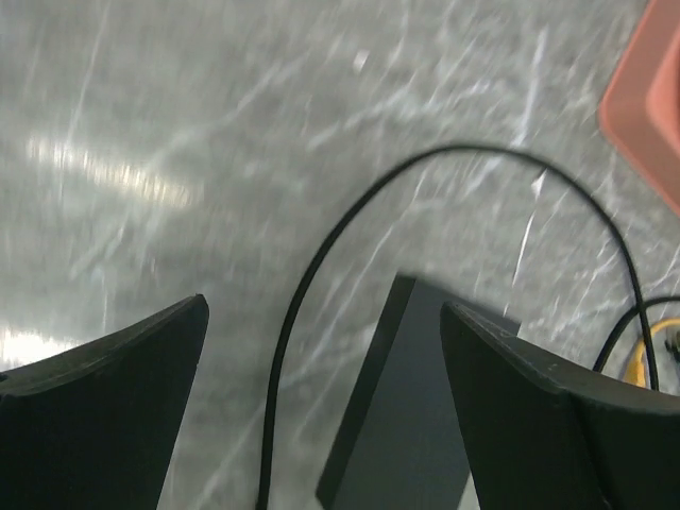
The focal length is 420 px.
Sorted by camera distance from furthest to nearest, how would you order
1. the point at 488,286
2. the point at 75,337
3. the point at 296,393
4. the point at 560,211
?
the point at 560,211
the point at 488,286
the point at 296,393
the point at 75,337

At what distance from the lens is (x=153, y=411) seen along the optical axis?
0.354 feet

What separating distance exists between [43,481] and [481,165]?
0.308m

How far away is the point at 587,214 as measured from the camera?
360 millimetres

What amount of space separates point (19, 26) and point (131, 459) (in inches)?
8.52

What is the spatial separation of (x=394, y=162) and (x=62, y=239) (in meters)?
0.201

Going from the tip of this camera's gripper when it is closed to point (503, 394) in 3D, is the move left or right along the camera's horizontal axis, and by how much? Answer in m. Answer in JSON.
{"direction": "right", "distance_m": 0.042}

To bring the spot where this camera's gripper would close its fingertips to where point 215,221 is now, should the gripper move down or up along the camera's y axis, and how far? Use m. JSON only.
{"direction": "up", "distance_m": 0.038}

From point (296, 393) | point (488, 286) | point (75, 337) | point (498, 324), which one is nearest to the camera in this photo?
point (75, 337)

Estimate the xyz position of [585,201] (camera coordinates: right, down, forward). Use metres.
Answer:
(0.215, -0.049, 0.359)

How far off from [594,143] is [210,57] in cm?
32.2

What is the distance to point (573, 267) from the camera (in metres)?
0.357

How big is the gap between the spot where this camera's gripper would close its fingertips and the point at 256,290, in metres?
0.110

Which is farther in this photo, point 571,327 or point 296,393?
point 571,327

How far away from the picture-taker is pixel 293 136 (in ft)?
0.835

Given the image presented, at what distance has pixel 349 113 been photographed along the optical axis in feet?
0.879

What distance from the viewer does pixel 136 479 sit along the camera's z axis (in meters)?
0.100

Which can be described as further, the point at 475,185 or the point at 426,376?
the point at 475,185

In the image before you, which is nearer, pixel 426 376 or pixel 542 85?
pixel 426 376

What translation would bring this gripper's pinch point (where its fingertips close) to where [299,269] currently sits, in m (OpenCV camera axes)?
(-0.019, -0.010, 0.111)

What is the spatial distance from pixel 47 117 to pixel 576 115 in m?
0.379

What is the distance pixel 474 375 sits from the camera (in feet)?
0.362

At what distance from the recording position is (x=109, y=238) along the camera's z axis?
219 millimetres

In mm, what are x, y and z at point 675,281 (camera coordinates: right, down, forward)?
(341, 24, 417)

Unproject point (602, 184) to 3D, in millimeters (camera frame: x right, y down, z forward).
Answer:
(235, -65, 367)

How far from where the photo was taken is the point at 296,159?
0.256 metres

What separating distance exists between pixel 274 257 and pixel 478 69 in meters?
0.207
